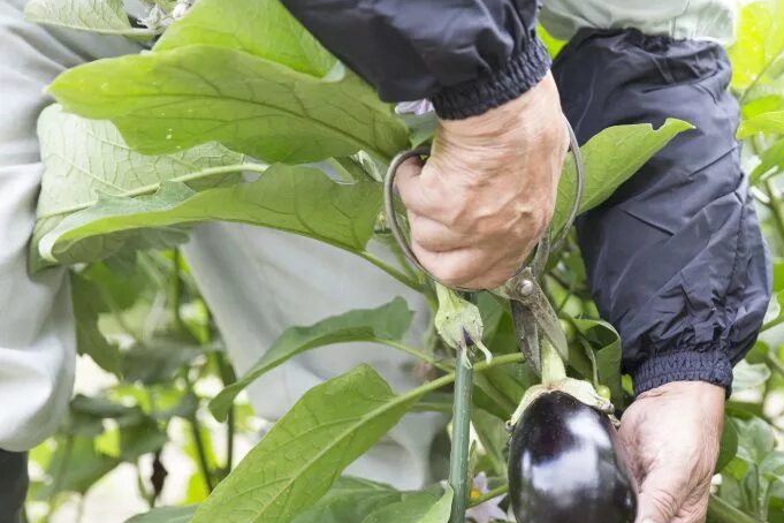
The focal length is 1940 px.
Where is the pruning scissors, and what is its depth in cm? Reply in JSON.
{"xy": [524, 277], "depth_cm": 118.1}
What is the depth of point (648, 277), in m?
1.311
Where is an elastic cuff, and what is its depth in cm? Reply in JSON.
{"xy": [495, 84], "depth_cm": 108.6}
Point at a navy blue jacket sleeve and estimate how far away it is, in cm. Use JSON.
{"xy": [670, 207], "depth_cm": 132.0}
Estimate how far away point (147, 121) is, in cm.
109.6
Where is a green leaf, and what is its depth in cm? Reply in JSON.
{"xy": [230, 105], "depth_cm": 110.0}
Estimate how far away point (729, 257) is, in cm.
133.2
